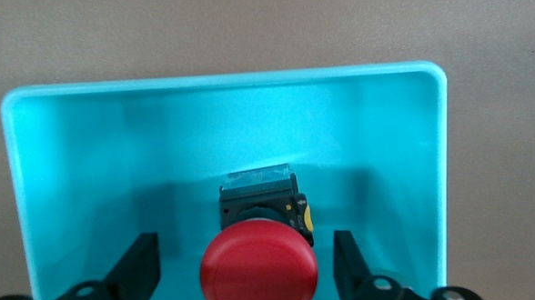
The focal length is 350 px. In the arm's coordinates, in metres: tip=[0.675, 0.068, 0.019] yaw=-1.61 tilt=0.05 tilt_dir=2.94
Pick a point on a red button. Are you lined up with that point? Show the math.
Red button: pixel (258, 271)
Spot straight below the gripper: (247, 244)
Offset right in the picture ≈ 0.007 m
Offset up in the picture ≈ 0.016 m, ignoring height (the point only appears below the landing spot because of the viewpoint)
Picture right, in the arm's axes = (cos(yaw), sin(yaw)) = (cos(-1.61), sin(-1.61)) = (-0.039, -0.999)
Picture up, in the arm's axes = (-sin(yaw), cos(yaw)) = (0.999, -0.039)
Move = offset right * picture right + offset up * picture up = 0.007 * (-0.039, -0.999) + 0.016 * (0.999, -0.039) = (0.016, -0.008) m
Target = tip + move = (0.675, 0.068) + (0.016, -0.008) = (0.691, 0.060) m
Length of the move = sqrt(0.016^2 + (-0.008)^2) = 0.018 m
Lined up (within 0.02 m)? 0.018 < 0.02, so yes
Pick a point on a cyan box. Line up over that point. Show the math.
Cyan box: pixel (84, 154)
Spot straight below the gripper: (247, 244)
Offset right in the picture ≈ -0.067 m
Offset up in the picture ≈ 0.047 m
Picture right, in the arm's axes = (cos(yaw), sin(yaw)) = (cos(-1.61), sin(-1.61)) = (-0.039, -0.999)
Picture up, in the arm's axes = (-sin(yaw), cos(yaw)) = (0.999, -0.039)
Move = offset right * picture right + offset up * picture up = -0.067 * (-0.039, -0.999) + 0.047 * (0.999, -0.039) = (0.050, 0.065) m
Target = tip + move = (0.675, 0.068) + (0.050, 0.065) = (0.725, 0.133) m
Length of the move = sqrt(0.050^2 + 0.065^2) = 0.082 m
Lined up before the move (within 0.02 m)? 0.082 >= 0.02, so no
